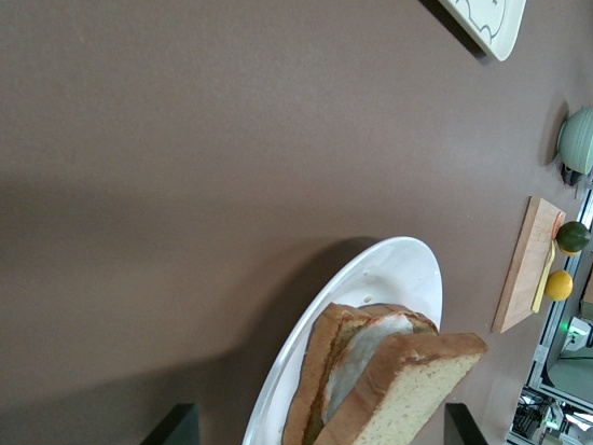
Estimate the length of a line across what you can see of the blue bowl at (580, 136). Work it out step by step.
True span ≈ 9.9 cm
Edges: (571, 168), (589, 107)
Span in pixels = √((589 - 571)² + (168 - 107)²) = 64 px
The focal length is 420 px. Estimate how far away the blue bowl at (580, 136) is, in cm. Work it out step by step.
Distance = focal length · true span / span in pixels = 420 · 9.9 / 64 = 65.0 cm
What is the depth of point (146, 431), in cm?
17.8
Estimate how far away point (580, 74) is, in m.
0.71
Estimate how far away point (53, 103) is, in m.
0.12
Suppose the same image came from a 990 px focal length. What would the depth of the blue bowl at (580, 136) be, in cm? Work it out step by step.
Distance = focal length · true span / span in pixels = 990 · 9.9 / 64 = 153.1 cm
